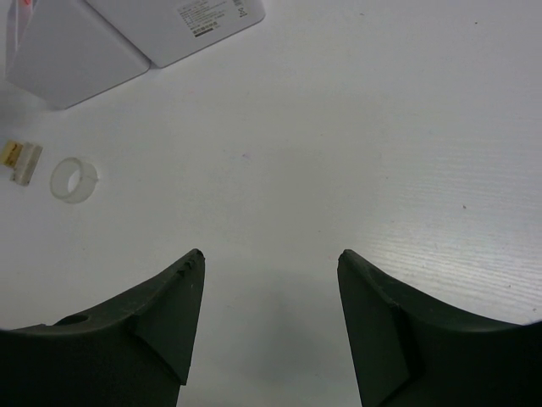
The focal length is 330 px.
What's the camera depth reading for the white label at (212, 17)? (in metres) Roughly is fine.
Approx. 0.34 metres.
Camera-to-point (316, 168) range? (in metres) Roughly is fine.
Approx. 0.31 metres.
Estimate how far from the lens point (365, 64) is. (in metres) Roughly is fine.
Approx. 0.32 metres.
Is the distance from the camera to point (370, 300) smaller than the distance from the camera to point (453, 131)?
Yes.
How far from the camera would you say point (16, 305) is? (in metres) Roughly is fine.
Approx. 0.38 metres.
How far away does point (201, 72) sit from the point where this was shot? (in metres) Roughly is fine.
Approx. 0.37 metres.
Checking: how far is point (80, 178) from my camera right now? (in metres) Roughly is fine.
Approx. 0.37 metres.
